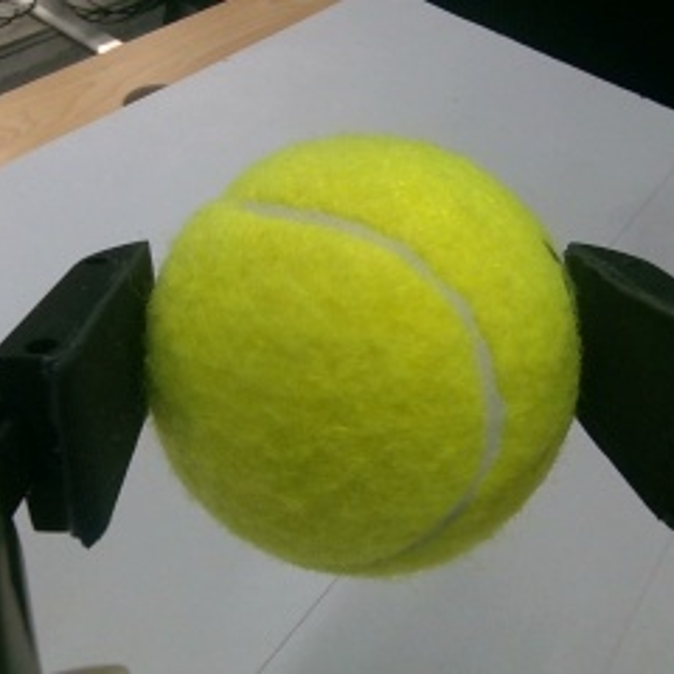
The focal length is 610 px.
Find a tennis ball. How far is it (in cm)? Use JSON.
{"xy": [363, 327], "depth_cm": 7.8}
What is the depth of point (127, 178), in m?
0.35
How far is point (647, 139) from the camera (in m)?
0.42
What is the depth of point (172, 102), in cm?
40.2
